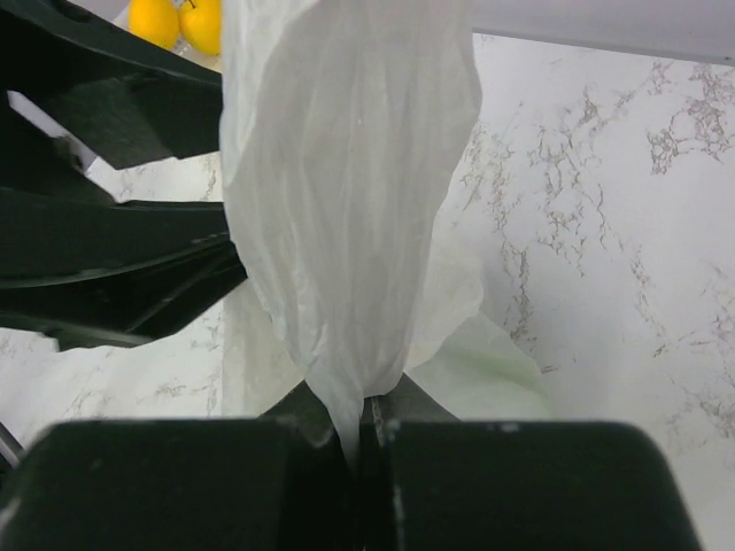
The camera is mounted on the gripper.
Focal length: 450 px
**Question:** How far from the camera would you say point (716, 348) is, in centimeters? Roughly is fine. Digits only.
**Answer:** 35

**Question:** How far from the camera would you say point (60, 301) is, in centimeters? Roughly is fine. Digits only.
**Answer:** 11

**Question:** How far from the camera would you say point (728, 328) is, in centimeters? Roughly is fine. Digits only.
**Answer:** 35

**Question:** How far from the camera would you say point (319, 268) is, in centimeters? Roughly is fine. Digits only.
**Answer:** 9

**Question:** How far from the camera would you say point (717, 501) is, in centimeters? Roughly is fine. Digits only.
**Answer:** 31

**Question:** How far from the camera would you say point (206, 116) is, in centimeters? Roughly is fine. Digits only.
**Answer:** 16

